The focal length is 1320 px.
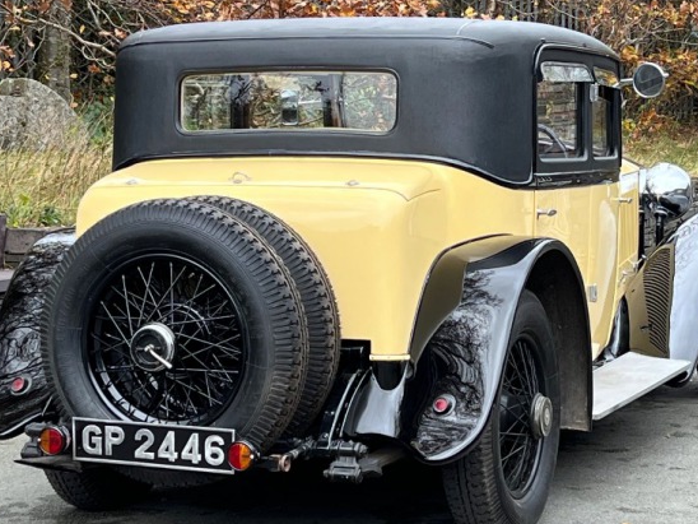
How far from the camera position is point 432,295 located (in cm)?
428

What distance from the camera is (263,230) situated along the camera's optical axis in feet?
13.2

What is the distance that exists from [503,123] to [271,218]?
1.20 meters

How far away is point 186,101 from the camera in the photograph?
514cm

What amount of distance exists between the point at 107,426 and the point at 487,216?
1.59 m

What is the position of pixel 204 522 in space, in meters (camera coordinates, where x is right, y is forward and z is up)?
(-0.52, 4.77, -0.93)

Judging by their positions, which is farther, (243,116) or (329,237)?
(243,116)

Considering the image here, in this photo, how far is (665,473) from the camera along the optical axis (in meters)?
5.35

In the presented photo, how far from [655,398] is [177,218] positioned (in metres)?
3.66

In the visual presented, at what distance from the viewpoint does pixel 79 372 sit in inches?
163

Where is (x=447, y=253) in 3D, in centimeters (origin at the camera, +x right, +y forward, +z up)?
(33, 447, 3)

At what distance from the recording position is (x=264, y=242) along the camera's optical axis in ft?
13.0

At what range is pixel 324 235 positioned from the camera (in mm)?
4250

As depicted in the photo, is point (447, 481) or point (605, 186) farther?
point (605, 186)

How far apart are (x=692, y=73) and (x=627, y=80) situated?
355 inches

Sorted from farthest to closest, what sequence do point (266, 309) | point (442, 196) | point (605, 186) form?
point (605, 186) > point (442, 196) > point (266, 309)

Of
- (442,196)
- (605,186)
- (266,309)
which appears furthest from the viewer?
(605,186)

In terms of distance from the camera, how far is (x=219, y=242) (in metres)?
3.92

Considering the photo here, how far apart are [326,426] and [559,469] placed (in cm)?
166

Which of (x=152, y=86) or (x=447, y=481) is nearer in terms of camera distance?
(x=447, y=481)

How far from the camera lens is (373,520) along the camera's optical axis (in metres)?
4.74

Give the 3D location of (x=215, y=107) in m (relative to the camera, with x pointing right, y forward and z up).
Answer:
(-0.51, 5.12, 0.59)

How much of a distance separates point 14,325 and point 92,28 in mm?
7854
